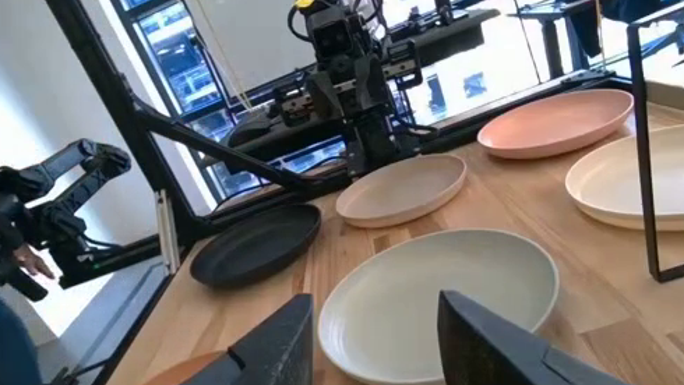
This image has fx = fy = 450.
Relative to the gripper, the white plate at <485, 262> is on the right.
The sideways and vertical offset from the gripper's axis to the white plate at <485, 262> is 130 millimetres right and 118 millimetres down.
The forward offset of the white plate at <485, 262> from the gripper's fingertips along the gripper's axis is 292 millimetres.
